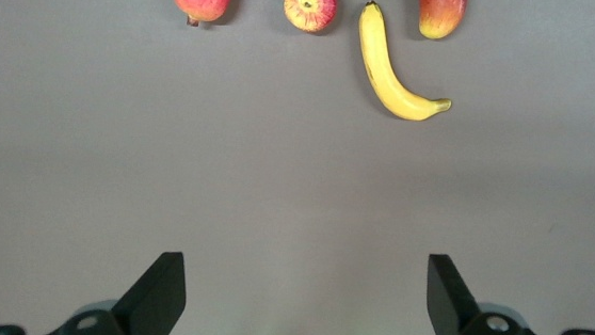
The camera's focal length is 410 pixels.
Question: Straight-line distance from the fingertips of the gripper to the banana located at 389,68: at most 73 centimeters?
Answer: Yes

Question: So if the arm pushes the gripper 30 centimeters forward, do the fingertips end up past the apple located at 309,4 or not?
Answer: No

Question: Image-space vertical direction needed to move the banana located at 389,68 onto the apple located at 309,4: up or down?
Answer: Up

